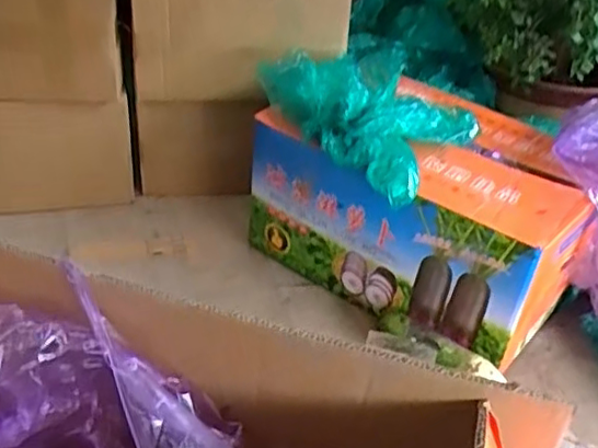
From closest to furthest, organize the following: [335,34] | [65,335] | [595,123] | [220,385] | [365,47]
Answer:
[65,335]
[220,385]
[595,123]
[335,34]
[365,47]

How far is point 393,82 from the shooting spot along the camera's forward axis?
973mm

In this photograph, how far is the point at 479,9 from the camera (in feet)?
3.696

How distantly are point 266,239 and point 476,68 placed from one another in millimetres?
513

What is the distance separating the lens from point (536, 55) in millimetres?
1076

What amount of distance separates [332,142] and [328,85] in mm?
117

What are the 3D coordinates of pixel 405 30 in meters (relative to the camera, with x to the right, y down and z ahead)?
(0.190, -0.345, 1.234)

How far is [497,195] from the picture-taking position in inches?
34.22

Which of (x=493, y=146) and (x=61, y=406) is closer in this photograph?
(x=61, y=406)

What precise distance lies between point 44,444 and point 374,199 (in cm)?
50.6

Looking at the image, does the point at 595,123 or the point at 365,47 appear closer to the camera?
the point at 595,123

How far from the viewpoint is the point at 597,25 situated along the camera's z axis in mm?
1036

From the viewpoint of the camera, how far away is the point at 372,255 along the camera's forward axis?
94.9 cm

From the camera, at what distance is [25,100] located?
3.842 ft

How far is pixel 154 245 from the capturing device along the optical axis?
1178 millimetres

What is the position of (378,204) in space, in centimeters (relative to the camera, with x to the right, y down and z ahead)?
(10.2, -2.5, 89.0)

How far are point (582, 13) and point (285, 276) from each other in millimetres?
600

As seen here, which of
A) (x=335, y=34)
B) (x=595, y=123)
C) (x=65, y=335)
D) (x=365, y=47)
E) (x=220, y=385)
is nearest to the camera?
(x=65, y=335)

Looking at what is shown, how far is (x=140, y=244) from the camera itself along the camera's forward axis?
1173 mm

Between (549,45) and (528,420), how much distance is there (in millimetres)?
796

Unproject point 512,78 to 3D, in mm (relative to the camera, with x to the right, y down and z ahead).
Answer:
(334, -229, 1089)

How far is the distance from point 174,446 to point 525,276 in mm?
516

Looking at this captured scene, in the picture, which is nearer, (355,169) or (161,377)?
(161,377)
